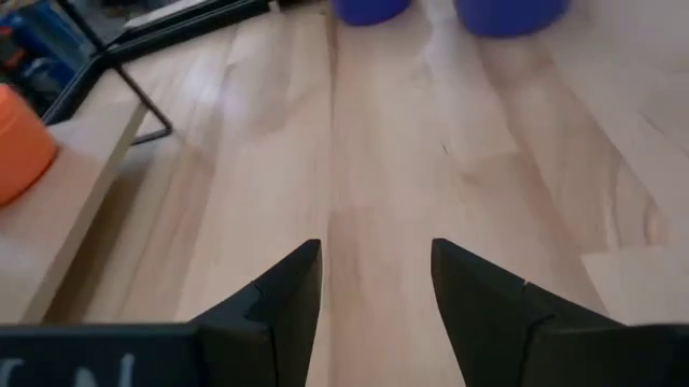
### How far ahead, along the approach direction, is the orange mini bowl @ (27, 144) from the gripper fingers?
A. 0.138 meters B. 0.320 meters C. 0.210 meters D. 0.090 meters
C

### What distance is the blue bowl @ (493, 17) from the robot's fingertips?
A. 0.580 meters B. 0.278 meters C. 0.133 meters D. 1.210 meters
B

### In order to align with the orange mini bowl @ (27, 144), should the arm translate left or right?
A. right B. left
B

